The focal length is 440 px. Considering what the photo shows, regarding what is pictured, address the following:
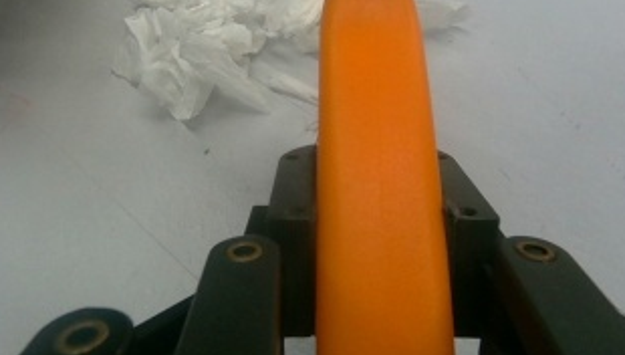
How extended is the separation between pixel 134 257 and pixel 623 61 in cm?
25.7

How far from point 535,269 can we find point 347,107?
44mm

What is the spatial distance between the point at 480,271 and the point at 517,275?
0.012 m

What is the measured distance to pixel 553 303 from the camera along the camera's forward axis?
5.9 centimetres

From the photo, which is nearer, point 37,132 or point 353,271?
point 353,271

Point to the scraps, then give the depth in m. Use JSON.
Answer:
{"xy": [220, 27], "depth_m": 0.225}

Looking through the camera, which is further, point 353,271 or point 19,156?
point 19,156

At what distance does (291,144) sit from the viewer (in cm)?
21.2

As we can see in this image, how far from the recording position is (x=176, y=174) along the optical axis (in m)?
0.209

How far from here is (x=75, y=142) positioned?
223 millimetres

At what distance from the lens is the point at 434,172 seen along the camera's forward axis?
8.3cm

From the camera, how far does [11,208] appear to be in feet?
0.680

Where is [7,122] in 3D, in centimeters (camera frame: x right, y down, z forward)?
(-16.1, -2.9, 23.3)

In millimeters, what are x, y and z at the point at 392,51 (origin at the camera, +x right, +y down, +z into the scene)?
(17, -27, 92)

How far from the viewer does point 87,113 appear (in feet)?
0.759

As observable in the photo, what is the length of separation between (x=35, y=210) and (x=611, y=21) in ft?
1.025

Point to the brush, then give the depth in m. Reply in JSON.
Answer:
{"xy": [380, 148], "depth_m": 0.083}

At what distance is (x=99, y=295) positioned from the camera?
0.605 ft

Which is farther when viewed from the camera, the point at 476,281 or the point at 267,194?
the point at 267,194
